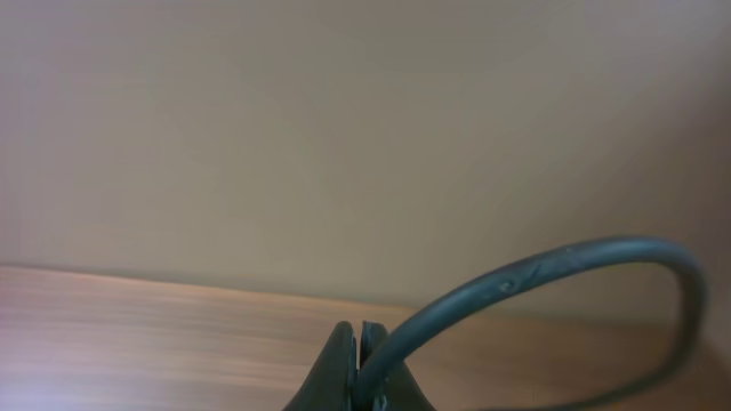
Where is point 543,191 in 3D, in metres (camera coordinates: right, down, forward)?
(0.274, -0.021, 0.556)

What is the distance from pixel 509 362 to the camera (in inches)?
23.62

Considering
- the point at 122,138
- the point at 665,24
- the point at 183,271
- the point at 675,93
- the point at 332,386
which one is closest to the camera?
the point at 332,386

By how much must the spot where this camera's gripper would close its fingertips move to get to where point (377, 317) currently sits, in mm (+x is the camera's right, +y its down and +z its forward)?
(28, 165, 559)

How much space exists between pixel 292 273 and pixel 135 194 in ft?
0.940

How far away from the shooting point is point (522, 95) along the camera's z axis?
1.583 feet

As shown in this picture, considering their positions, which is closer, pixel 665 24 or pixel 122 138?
pixel 665 24

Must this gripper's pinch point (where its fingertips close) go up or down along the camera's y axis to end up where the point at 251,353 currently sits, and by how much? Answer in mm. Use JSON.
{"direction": "down", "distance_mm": 197}

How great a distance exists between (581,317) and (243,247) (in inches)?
25.03

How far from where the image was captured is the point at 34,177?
0.576 m

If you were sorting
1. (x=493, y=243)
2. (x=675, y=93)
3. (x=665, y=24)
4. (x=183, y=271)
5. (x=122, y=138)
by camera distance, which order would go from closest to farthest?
1. (x=665, y=24)
2. (x=675, y=93)
3. (x=122, y=138)
4. (x=493, y=243)
5. (x=183, y=271)

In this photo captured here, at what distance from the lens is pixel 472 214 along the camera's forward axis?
0.583 m

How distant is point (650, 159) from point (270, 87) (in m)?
0.541

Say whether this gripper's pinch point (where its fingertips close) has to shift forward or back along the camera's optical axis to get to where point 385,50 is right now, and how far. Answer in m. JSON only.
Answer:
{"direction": "forward", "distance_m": 0.365}

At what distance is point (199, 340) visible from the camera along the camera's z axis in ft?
1.920

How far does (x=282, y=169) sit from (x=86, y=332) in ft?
1.343

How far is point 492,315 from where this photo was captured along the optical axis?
678 mm

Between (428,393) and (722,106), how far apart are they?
0.554 m

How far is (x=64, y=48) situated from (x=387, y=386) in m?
0.606

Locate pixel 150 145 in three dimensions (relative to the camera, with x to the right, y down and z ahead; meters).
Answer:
(-0.310, -0.087, 0.540)

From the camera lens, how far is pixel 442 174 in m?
0.548

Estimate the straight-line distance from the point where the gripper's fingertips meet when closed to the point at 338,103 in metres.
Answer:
0.439

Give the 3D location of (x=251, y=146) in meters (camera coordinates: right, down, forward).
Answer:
(-0.159, -0.084, 0.537)

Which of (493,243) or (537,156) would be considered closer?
(537,156)

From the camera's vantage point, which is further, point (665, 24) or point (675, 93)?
point (675, 93)

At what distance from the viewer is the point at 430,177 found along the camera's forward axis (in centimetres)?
55.3

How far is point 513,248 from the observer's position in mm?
615
